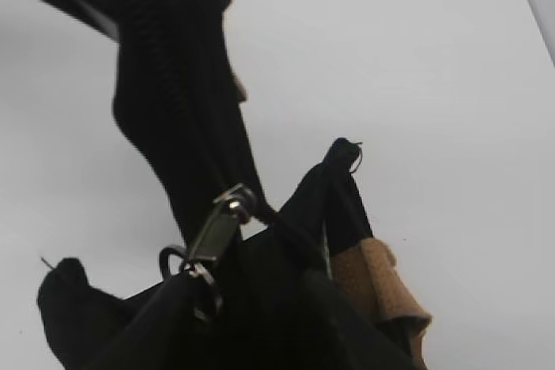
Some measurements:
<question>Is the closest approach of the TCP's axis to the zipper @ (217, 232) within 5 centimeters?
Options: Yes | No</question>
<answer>Yes</answer>
